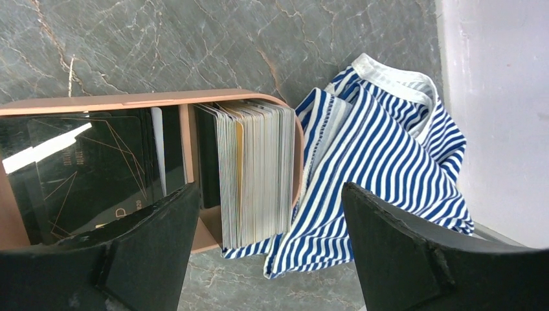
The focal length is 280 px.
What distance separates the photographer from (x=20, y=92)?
153 millimetres

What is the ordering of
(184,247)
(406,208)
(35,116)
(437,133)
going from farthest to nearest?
(437,133)
(406,208)
(35,116)
(184,247)

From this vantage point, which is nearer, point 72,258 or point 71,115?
point 72,258

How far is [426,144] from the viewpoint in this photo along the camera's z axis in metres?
0.292

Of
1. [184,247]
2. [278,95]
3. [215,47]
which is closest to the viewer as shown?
[184,247]

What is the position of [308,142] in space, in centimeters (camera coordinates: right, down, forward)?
(2.7, -1.1, 21.6)

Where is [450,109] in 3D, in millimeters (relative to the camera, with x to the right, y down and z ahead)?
(214, -57, 334)

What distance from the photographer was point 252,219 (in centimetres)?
17.5

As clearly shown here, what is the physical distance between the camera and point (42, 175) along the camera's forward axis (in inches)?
6.11

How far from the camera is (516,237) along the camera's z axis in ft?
1.227

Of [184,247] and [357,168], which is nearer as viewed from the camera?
[184,247]

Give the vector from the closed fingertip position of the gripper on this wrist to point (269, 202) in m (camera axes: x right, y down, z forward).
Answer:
(-0.001, 0.012, 0.028)

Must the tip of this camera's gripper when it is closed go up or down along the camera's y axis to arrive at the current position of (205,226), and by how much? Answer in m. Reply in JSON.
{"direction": "down", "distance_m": 0.033}

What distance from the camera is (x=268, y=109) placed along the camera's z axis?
0.541ft

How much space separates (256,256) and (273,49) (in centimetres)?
18.5

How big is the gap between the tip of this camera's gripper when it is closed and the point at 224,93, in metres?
0.064

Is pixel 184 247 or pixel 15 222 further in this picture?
pixel 15 222

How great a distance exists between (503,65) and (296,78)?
0.216m

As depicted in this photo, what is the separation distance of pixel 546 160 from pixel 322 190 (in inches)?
9.87

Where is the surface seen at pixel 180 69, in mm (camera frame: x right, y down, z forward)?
(-61, -58, 185)

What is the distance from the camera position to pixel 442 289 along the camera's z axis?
62 mm

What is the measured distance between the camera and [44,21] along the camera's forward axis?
0.148 m

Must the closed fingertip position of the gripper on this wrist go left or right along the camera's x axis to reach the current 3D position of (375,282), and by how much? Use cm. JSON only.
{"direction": "right", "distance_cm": 3.9}

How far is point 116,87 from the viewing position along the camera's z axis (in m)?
0.172

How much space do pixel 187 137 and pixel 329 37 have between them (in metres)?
0.138

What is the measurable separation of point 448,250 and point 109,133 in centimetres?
17.3

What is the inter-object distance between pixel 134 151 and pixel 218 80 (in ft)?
0.242
